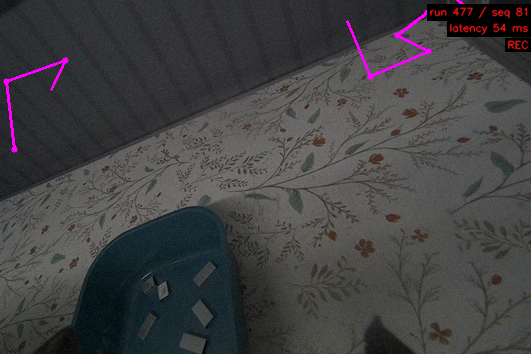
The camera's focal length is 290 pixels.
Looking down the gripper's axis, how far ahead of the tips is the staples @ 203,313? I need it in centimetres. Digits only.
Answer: 14.1
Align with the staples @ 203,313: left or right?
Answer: left
